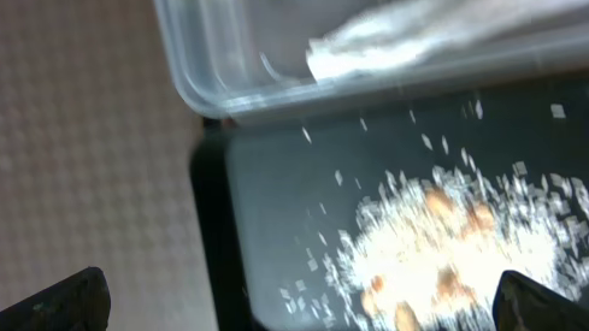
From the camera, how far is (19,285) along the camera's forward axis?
33.7 cm

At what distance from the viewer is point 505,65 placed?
22.1 cm

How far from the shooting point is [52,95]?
1.000ft

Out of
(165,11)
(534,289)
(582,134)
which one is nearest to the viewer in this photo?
(534,289)

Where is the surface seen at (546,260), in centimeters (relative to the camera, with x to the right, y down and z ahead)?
(16.3, 6.2, 25.1)

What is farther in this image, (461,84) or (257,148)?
(257,148)

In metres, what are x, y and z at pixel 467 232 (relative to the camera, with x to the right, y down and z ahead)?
(0.114, 0.044, 0.256)

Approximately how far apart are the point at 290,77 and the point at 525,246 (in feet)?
0.62

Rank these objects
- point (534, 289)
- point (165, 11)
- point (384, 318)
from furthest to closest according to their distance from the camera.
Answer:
point (384, 318) → point (165, 11) → point (534, 289)

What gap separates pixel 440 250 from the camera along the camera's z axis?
0.26m

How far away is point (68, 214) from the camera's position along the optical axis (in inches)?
12.51

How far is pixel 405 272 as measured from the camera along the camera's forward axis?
265 millimetres

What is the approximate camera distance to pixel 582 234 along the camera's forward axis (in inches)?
9.66

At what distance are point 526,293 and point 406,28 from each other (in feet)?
0.59

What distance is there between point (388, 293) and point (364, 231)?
4.5 cm

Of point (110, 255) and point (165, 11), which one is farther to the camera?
point (110, 255)

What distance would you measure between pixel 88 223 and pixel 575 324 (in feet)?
1.08

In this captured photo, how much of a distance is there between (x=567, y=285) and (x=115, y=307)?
1.098 feet

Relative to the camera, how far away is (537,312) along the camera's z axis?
0.08 m

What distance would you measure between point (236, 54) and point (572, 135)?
221 millimetres

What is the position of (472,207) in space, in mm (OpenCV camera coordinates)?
(117, 27, 255)

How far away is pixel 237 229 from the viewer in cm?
29.1

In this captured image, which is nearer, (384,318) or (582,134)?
(582,134)
